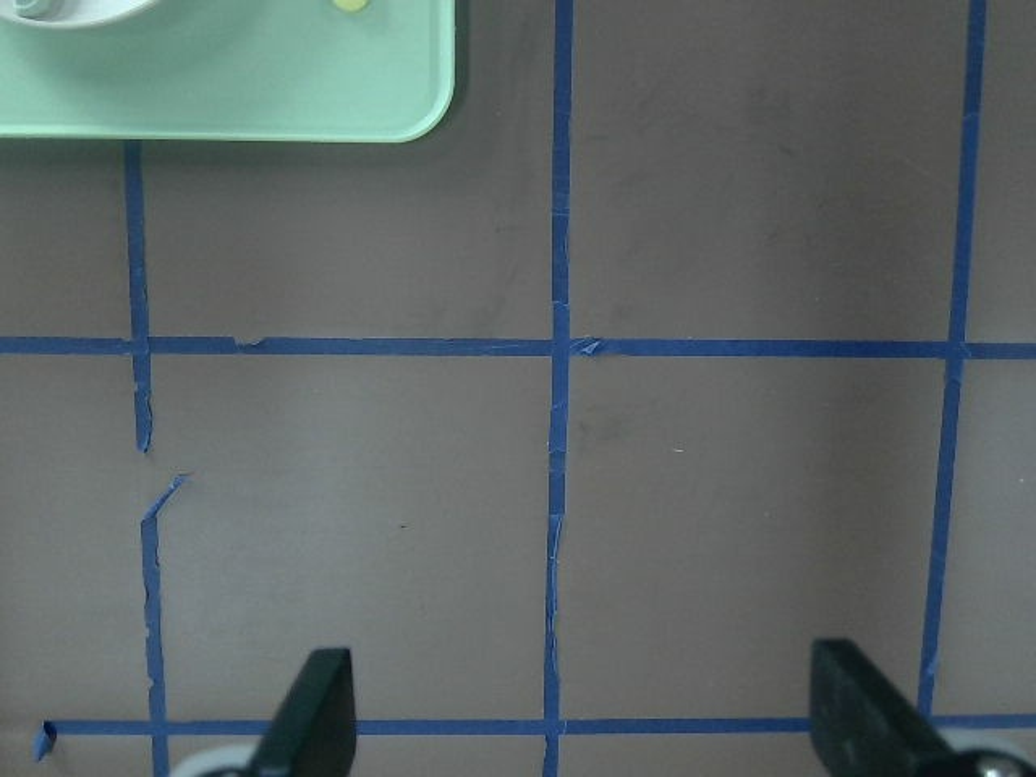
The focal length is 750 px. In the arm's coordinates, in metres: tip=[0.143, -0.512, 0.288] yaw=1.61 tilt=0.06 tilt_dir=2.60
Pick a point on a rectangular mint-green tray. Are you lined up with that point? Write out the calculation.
Rectangular mint-green tray: pixel (191, 68)
Where the gripper would land: (530, 462)
Gap right in the image ≈ -0.181 m
Gap up in the image ≈ 0.224 m
Image right, in the arm's axes = (cos(yaw), sin(yaw)) = (cos(1.61), sin(1.61)) = (-0.039, 0.999)
Image up, in the arm's axes = (-sin(yaw), cos(yaw)) = (-0.999, -0.039)
Move = gap right × image right + gap up × image up = -0.181 × (-0.039, 0.999) + 0.224 × (-0.999, -0.039) = (-0.217, -0.190) m
Goal = tip + move = (0.143, -0.512) + (-0.217, -0.190) = (-0.074, -0.702) m
Length of the move = √((-0.217)² + (-0.190)²) = 0.288 m
Lined up (within 0.02 m)? 0.288 ≥ 0.02, so no
